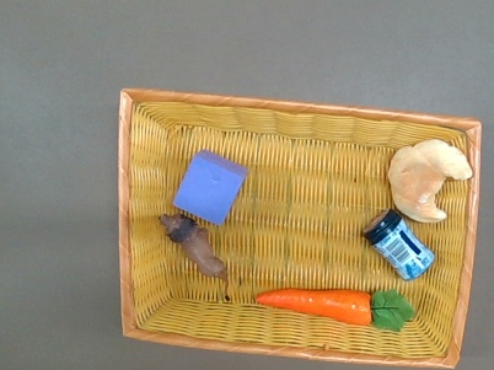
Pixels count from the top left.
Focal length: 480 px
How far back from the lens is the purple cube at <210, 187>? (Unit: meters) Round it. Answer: It's about 0.52 m away.
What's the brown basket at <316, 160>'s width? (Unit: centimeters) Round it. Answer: My estimate is 39 cm.
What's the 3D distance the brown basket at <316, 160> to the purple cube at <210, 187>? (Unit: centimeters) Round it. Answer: ~13 cm
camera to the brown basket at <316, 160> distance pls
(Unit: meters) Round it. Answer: I'd say 0.57 m.
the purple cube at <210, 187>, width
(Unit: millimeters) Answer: 60 mm or so.
